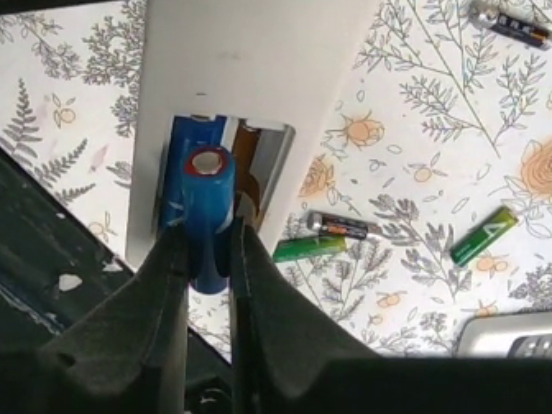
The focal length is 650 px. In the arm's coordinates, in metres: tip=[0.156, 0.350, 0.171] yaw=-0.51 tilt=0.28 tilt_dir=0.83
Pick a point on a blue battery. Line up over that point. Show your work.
Blue battery: pixel (207, 173)
Where the gripper would land: (211, 238)
Error right in the image ≈ -0.002 m
Error up in the image ≈ 0.028 m
Image right, in the arm's axes = (cos(yaw), sin(yaw)) = (cos(-0.51), sin(-0.51)) = (0.873, -0.488)
Image up, in the arm's axes = (-sin(yaw), cos(yaw)) = (0.488, 0.873)
Move = error right * image right + error up * image up = -0.002 * (0.873, -0.488) + 0.028 * (0.488, 0.873) = (0.012, 0.025) m
Target = tip + move = (0.156, 0.350) + (0.012, 0.025) = (0.168, 0.375) m
Length of the move = sqrt(0.012^2 + 0.025^2) = 0.028 m
Lined up before moving (within 0.02 m)? 0.028 >= 0.02, so no
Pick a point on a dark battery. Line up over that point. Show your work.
Dark battery: pixel (533, 33)
Where the gripper would land: (211, 238)
Error right in the image ≈ 0.154 m
Error up in the image ≈ -0.018 m (as if seen from straight overhead; perspective puts the point's pixel above the landing spot)
Image right, in the arm's axes = (cos(yaw), sin(yaw)) = (cos(-0.51), sin(-0.51)) = (0.873, -0.488)
Image up, in the arm's axes = (-sin(yaw), cos(yaw)) = (0.488, 0.873)
Move = error right * image right + error up * image up = 0.154 * (0.873, -0.488) + (-0.018) * (0.488, 0.873) = (0.126, -0.091) m
Target = tip + move = (0.156, 0.350) + (0.126, -0.091) = (0.282, 0.259) m
Length of the move = sqrt(0.126^2 + (-0.091)^2) = 0.155 m
Lined up before moving (within 0.02 m)? 0.155 >= 0.02, so no
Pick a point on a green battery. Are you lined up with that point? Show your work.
Green battery: pixel (503, 220)
Where the gripper would land: (211, 238)
Error right in the image ≈ 0.172 m
Error up in the image ≈ -0.134 m (as if seen from straight overhead; perspective puts the point's pixel above the landing spot)
Image right, in the arm's axes = (cos(yaw), sin(yaw)) = (cos(-0.51), sin(-0.51)) = (0.873, -0.488)
Image up, in the arm's axes = (-sin(yaw), cos(yaw)) = (0.488, 0.873)
Move = error right * image right + error up * image up = 0.172 * (0.873, -0.488) + (-0.134) * (0.488, 0.873) = (0.085, -0.201) m
Target = tip + move = (0.156, 0.350) + (0.085, -0.201) = (0.241, 0.149) m
Length of the move = sqrt(0.085^2 + (-0.201)^2) = 0.218 m
Lined up (within 0.02 m)? 0.218 >= 0.02, so no
